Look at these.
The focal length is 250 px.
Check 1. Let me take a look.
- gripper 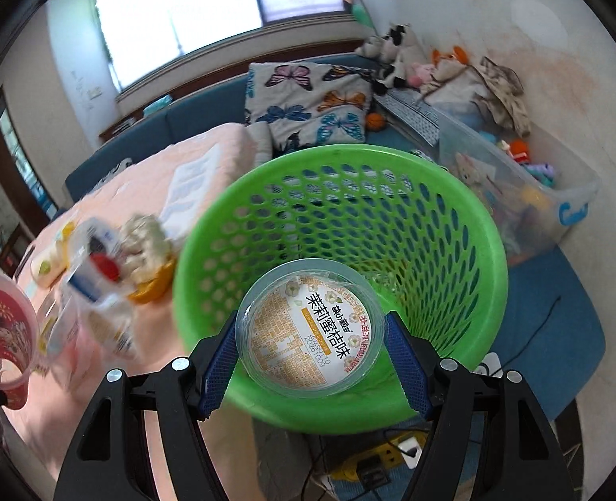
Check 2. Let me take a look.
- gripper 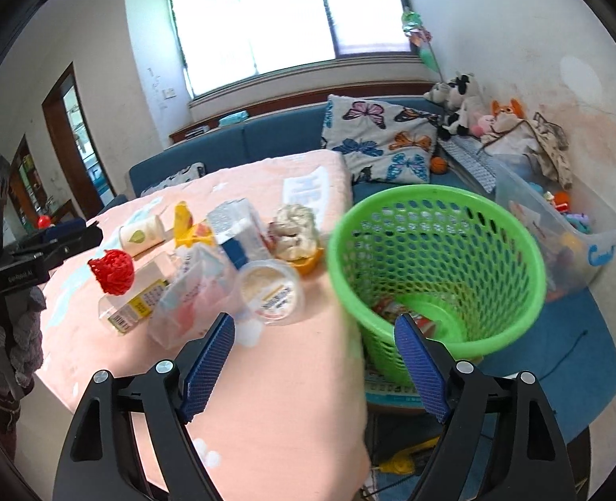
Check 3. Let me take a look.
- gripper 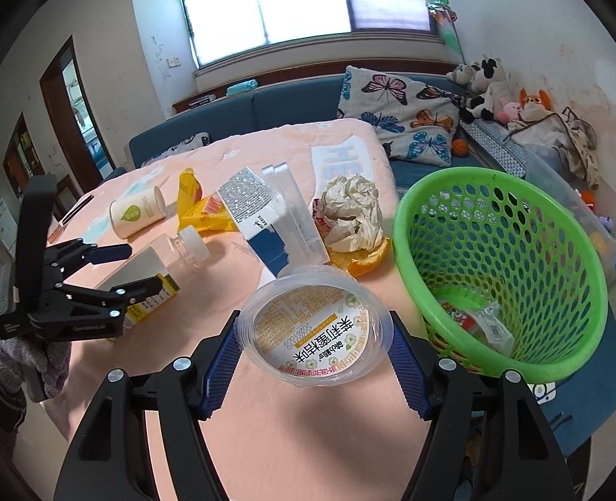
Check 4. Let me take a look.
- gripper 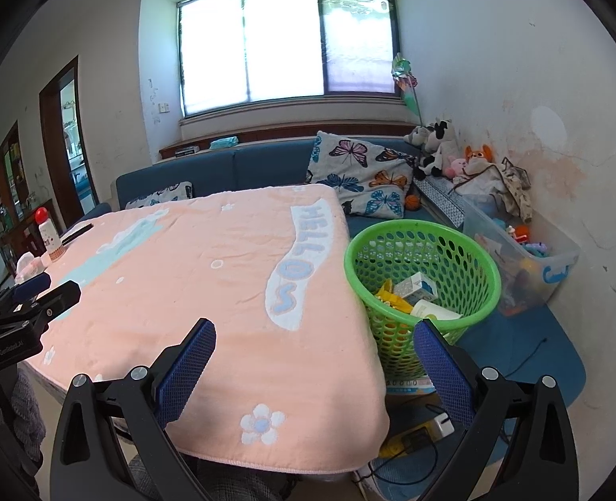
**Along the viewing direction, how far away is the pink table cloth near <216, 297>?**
Estimated at 34.4 cm.

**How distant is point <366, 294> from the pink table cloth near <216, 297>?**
Estimated: 21.5 cm.

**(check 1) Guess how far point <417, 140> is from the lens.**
It's 78.3 cm away.

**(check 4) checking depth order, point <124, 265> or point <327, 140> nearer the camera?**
Point <124, 265> is closer to the camera.

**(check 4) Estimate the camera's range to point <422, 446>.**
It's 31.9 cm away.

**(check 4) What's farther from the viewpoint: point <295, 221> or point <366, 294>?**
point <295, 221>

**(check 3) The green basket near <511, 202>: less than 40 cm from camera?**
Yes

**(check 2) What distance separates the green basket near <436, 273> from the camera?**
It's 40.9 cm away.

